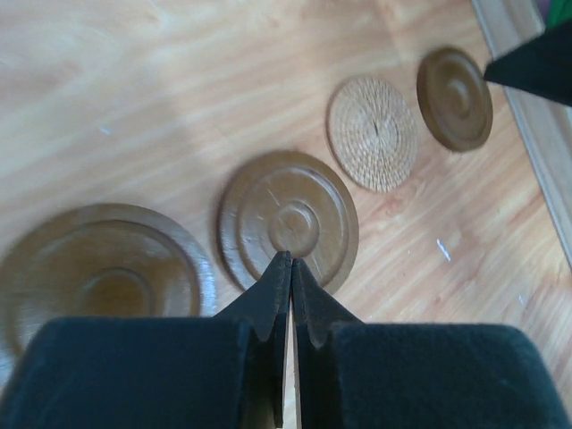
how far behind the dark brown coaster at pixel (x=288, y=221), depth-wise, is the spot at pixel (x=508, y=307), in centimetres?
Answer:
Approx. 13.7 cm.
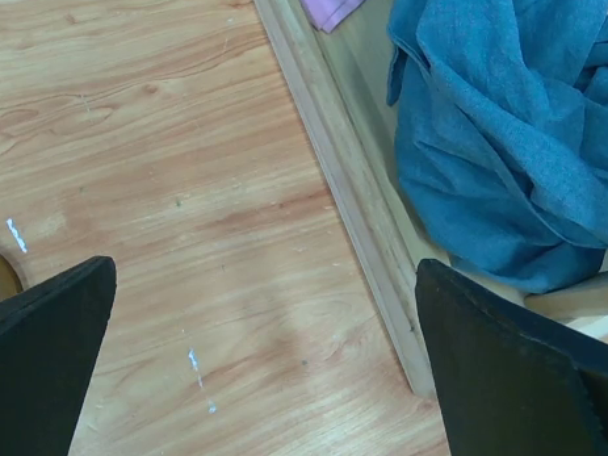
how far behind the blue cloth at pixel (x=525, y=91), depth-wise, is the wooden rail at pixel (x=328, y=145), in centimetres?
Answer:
Approx. 7.6 cm.
